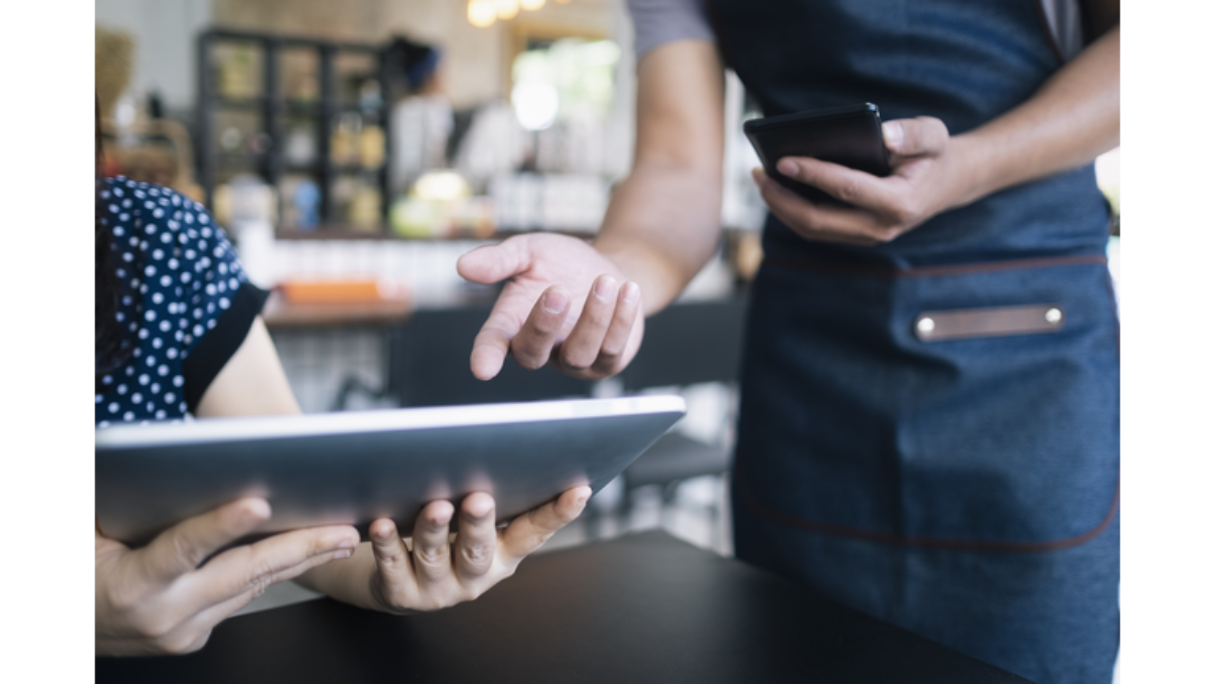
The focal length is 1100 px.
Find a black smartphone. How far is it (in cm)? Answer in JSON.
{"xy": [821, 143], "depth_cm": 71.7}
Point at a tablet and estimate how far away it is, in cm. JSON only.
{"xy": [369, 463], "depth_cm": 49.6}
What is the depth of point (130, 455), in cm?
45.8
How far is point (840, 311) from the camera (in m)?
0.881
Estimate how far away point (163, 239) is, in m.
0.857
